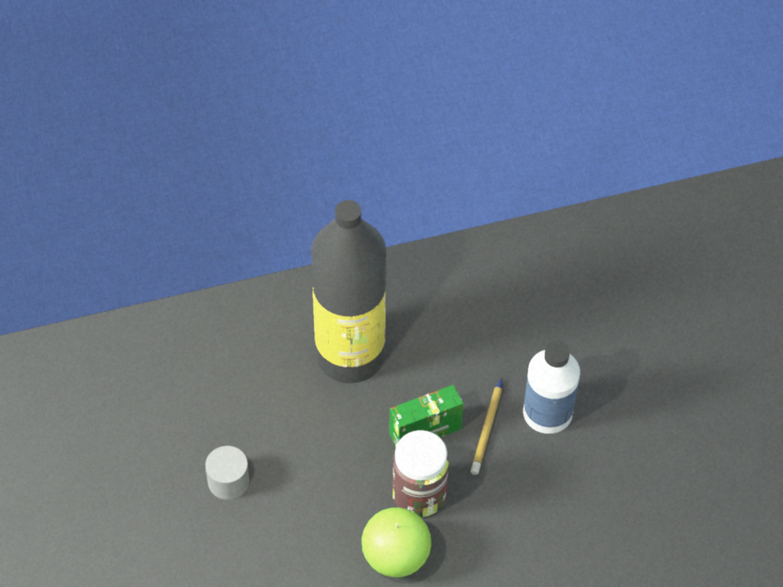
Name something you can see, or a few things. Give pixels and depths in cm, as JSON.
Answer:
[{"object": "jar", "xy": [420, 473], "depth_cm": 221.0}, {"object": "box", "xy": [427, 414], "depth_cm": 230.3}]

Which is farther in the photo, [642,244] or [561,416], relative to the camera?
[642,244]

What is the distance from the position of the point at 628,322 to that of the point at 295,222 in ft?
3.594

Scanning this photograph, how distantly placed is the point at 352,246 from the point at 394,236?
122.7cm

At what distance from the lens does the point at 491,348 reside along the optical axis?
7.983 ft

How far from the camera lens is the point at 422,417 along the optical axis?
230.1cm

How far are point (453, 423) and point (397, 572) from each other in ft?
0.724

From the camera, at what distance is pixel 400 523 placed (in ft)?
7.256

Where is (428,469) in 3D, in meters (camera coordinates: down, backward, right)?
(0.205, -2.213, 0.043)

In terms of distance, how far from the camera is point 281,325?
8.036 feet

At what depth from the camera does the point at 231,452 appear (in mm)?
2297

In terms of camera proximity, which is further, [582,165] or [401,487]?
[582,165]

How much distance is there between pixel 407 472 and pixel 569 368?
0.237 m

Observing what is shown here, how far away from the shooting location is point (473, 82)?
3.613m

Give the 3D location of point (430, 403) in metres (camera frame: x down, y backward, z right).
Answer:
(0.134, -2.312, 0.048)

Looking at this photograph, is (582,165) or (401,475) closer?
(401,475)

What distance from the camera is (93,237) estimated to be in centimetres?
340.6

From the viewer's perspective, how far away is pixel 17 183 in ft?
11.390
